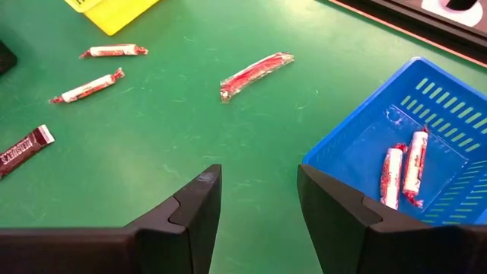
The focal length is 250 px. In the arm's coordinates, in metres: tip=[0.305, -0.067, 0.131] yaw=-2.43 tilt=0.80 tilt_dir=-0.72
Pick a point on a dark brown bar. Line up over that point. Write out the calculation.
Dark brown bar: pixel (23, 150)
Where the gripper would land: (274, 217)
Offset right in the image ~ -0.288 m
Offset up in the image ~ 0.075 m
Image right, in the arm's axes = (cos(yaw), sin(yaw)) = (cos(-2.43), sin(-2.43)) = (-0.757, -0.653)
Image up, in the arm's axes = (-sin(yaw), cos(yaw)) = (0.653, -0.757)
Move = offset right * image right + offset up * image up = -0.288 * (-0.757, -0.653) + 0.075 * (0.653, -0.757) = (0.267, 0.131) m
Goal = tip + move = (0.305, -0.067) + (0.267, 0.131) = (0.572, 0.064) m
Length of the move = sqrt(0.267**2 + 0.131**2) = 0.297 m
Lined up already (within 0.02 m)? 0.297 >= 0.02, so no
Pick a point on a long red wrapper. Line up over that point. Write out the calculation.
Long red wrapper: pixel (255, 74)
Where the gripper would land: (274, 217)
Offset right in the image ~ -0.016 m
Offset up in the image ~ 0.164 m
Image right, in the arm's axes = (cos(yaw), sin(yaw)) = (cos(-2.43), sin(-2.43)) = (-0.757, -0.653)
Image up, in the arm's axes = (-sin(yaw), cos(yaw)) = (0.653, -0.757)
Move = offset right * image right + offset up * image up = -0.016 * (-0.757, -0.653) + 0.164 * (0.653, -0.757) = (0.119, -0.114) m
Goal = tip + move = (0.305, -0.067) + (0.119, -0.114) = (0.424, -0.181) m
Length of the move = sqrt(0.119**2 + (-0.114)**2) = 0.165 m
Lined up already (within 0.02 m)? 0.165 >= 0.02, so no
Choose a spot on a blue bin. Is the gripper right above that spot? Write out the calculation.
Blue bin: pixel (434, 106)
Where the gripper would land: (274, 217)
Offset right in the image ~ 0.159 m
Offset up in the image ~ 0.098 m
Image right, in the arm's axes = (cos(yaw), sin(yaw)) = (cos(-2.43), sin(-2.43)) = (-0.757, -0.653)
Image up, in the arm's axes = (-sin(yaw), cos(yaw)) = (0.653, -0.757)
Move = offset right * image right + offset up * image up = 0.159 * (-0.757, -0.653) + 0.098 * (0.653, -0.757) = (-0.056, -0.178) m
Goal = tip + move = (0.305, -0.067) + (-0.056, -0.178) = (0.249, -0.245) m
Length of the move = sqrt((-0.056)**2 + (-0.178)**2) = 0.187 m
Lined up (within 0.02 m)? 0.187 >= 0.02, so no
